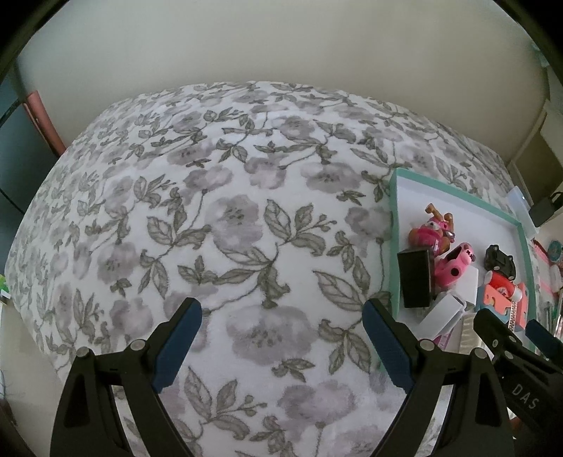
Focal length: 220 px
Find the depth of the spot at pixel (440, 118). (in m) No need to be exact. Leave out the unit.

0.38

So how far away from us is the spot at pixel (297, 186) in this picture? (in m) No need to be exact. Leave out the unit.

0.26

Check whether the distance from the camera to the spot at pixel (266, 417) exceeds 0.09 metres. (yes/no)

yes

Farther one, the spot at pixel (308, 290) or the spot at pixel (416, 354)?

spot at pixel (308, 290)

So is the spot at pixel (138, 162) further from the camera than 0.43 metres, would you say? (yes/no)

no

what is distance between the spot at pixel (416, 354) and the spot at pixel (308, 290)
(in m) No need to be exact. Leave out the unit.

0.14

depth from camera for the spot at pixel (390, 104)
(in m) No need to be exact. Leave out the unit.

0.37

